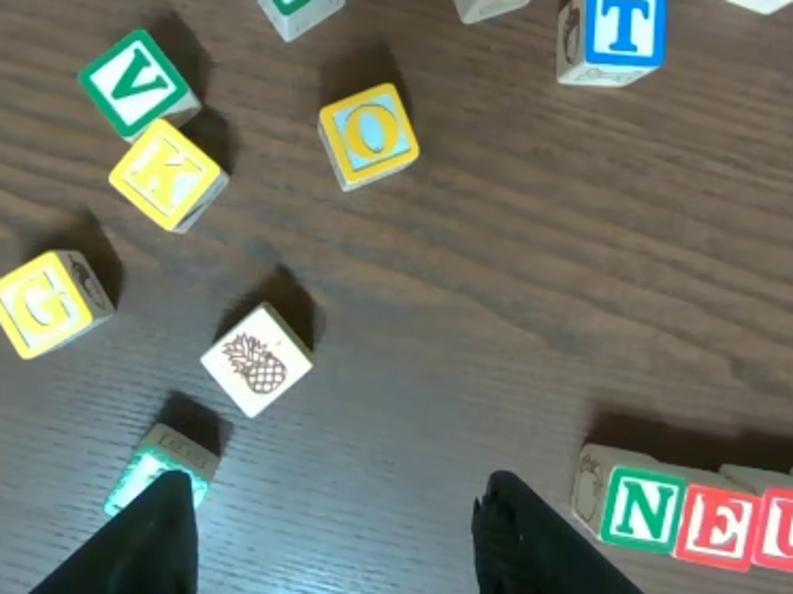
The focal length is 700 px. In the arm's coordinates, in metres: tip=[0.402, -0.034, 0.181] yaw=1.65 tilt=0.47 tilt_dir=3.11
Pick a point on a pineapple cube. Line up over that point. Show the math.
Pineapple cube: pixel (259, 356)
Spot straight below the gripper: (304, 365)
Error right in the image ≈ -0.017 m
Error up in the image ≈ 0.003 m
Image right, in the arm's axes = (cos(yaw), sin(yaw)) = (cos(1.65), sin(1.65)) = (-0.079, 0.997)
Image up, in the arm's axes = (-sin(yaw), cos(yaw)) = (-0.997, -0.079)
Move = error right × image right + error up × image up = -0.017 × (-0.079, 0.997) + 0.003 × (-0.997, -0.079) = (-0.002, -0.017) m
Goal = tip + move = (0.402, -0.034) + (-0.002, -0.017) = (0.400, -0.051) m
Distance to move = √((-0.002)² + (-0.017)²) = 0.017 m
Already lined up (within 0.02 m)? 0.017 < 0.02, so yes
